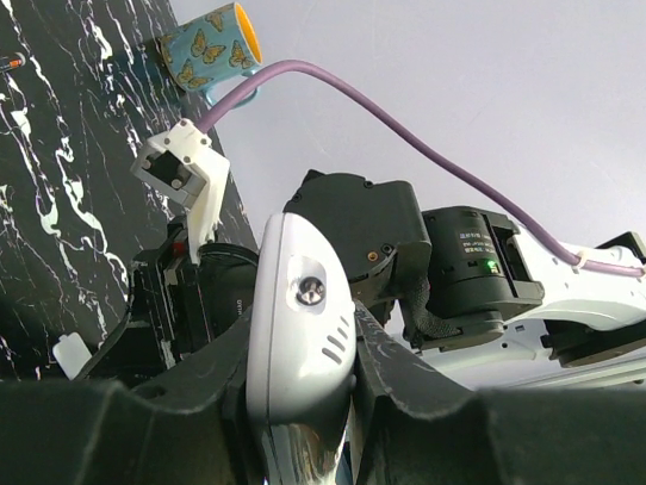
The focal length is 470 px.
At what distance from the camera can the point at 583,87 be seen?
2.402ft

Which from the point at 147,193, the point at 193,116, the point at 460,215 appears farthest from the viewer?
the point at 193,116

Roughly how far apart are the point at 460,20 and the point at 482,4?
0.128 feet

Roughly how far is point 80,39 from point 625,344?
57.0 centimetres

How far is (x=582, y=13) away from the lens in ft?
2.338

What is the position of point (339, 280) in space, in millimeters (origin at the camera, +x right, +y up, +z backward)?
(3, -8, -92)

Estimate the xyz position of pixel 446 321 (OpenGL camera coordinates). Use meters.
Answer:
(0.071, -0.046, -0.270)

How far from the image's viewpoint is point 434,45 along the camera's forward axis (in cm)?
74.6

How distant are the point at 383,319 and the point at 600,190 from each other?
2.120ft

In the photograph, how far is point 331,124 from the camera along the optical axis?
787 mm

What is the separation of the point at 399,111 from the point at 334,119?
0.358 feet

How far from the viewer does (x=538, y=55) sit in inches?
28.78

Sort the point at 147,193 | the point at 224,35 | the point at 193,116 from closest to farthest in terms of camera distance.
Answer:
the point at 147,193, the point at 224,35, the point at 193,116

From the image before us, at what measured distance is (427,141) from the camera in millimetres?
774

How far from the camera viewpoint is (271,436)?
7.9 centimetres

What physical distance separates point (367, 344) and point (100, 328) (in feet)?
1.006

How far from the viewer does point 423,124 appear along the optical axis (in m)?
0.770

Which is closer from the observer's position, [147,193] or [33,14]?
[33,14]

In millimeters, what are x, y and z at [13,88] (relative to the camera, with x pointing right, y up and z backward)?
(-226, 112, -332)

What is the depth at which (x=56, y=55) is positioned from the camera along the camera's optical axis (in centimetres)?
39.3

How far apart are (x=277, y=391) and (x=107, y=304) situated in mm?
332

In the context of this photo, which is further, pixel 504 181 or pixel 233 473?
pixel 504 181

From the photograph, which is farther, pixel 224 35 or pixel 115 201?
pixel 224 35
